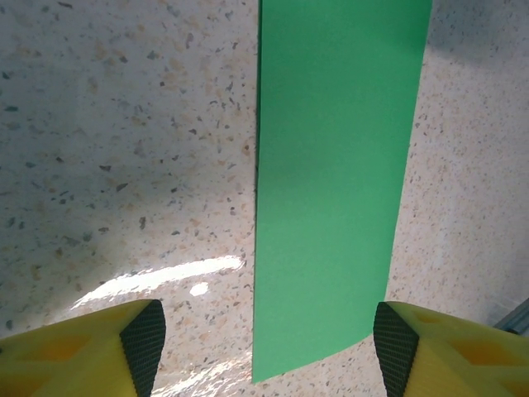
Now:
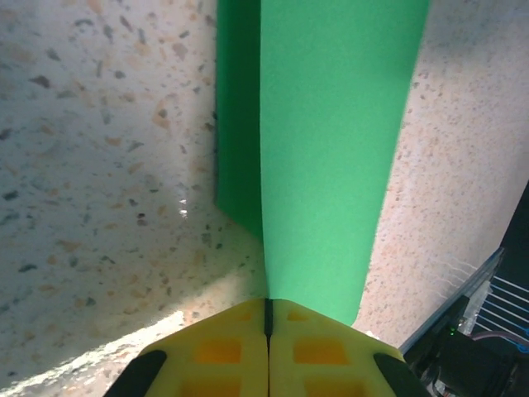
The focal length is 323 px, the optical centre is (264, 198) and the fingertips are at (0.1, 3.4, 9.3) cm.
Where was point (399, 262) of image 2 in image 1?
[425, 276]
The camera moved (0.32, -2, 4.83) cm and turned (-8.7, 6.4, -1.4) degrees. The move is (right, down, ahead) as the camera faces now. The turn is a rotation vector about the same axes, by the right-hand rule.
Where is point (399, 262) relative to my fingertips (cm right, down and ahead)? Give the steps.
Match in image 1: (425, 276)
Lens distortion: small
Without the rotation = (425, 276) rotated by (8.7, -6.4, 1.4) degrees = (378, 226)
Disparity in y = 226 − 262 = -36 px
Pixels from centre = 226 − 198 = 28 px
Depth = (focal length × move down − pixels from centre × move ahead) / disparity = (323 × (-2) − 28 × 4.83) / (-36) = (-646 − 135.24) / (-36) = -781.24 / (-36) = 21.7 cm
Right of the camera ≈ 9.2 cm
Down from the camera ≈ 4.4 cm
From the fingertips = (right, down, depth) − fingertips = (9.2, 4.4, 21.7) − (0.1, 3.4, 9.3) = (9.1, 1.0, 12.4) cm
Between the fingers? no
